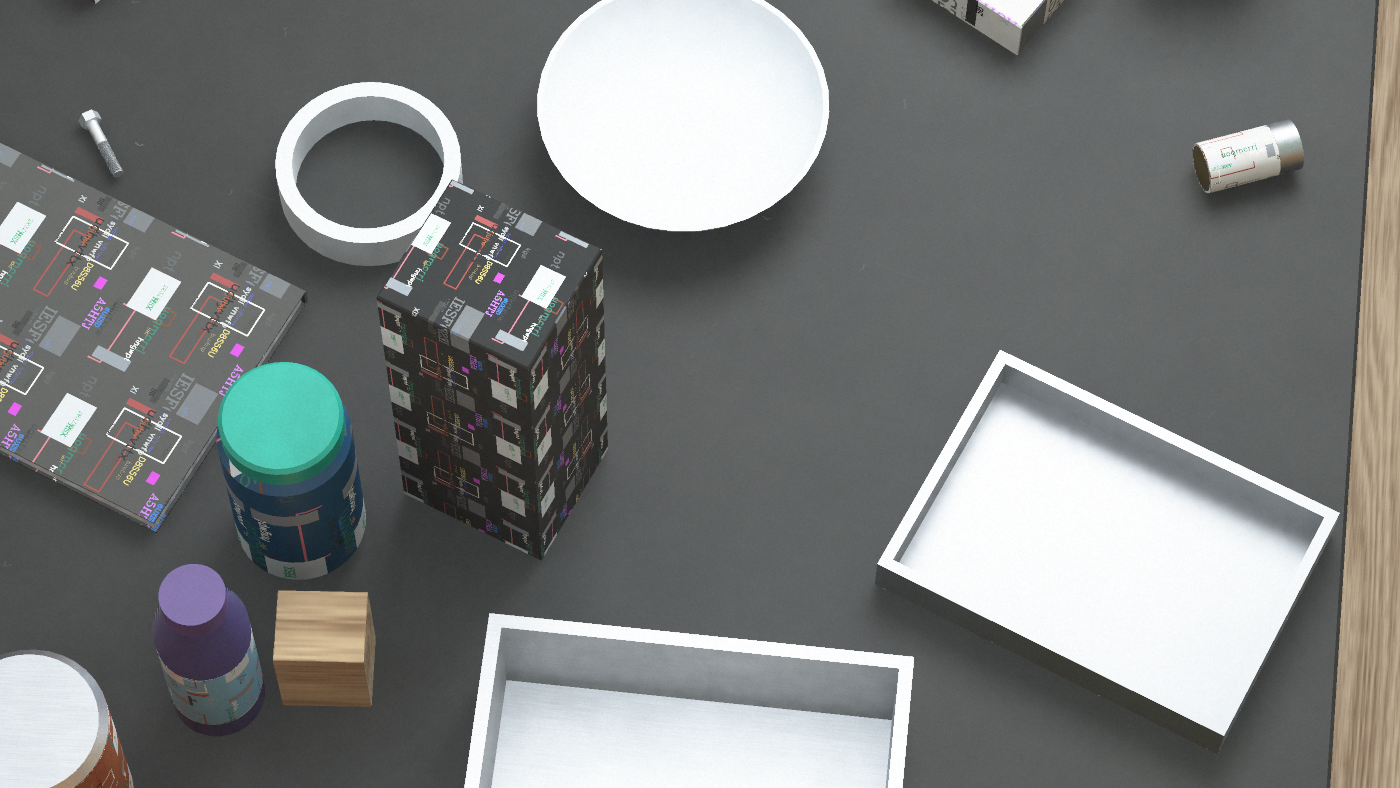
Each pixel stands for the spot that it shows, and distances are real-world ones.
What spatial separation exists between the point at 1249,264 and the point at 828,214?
0.212 meters

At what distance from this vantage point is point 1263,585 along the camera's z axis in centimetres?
188.0

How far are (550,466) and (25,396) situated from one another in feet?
0.908

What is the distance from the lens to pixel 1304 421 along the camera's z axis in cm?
192.3

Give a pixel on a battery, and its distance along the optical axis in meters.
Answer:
(1248, 156), 1.961 meters

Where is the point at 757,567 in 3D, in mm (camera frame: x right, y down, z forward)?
(28, 83, 1886)

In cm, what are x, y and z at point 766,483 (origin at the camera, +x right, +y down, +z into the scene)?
(3.2, 4.3, 190.6)

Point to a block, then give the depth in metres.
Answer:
(324, 648), 1.806 metres

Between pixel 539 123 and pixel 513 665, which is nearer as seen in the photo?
pixel 513 665

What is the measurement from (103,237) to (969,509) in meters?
0.450

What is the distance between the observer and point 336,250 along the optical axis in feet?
6.390

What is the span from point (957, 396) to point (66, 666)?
46.4cm

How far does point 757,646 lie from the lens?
5.890ft

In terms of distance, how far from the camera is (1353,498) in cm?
294.8

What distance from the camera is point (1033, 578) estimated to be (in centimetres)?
188.1

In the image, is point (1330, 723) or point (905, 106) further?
point (905, 106)

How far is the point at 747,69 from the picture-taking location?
2.000 m

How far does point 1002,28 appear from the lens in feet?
6.570
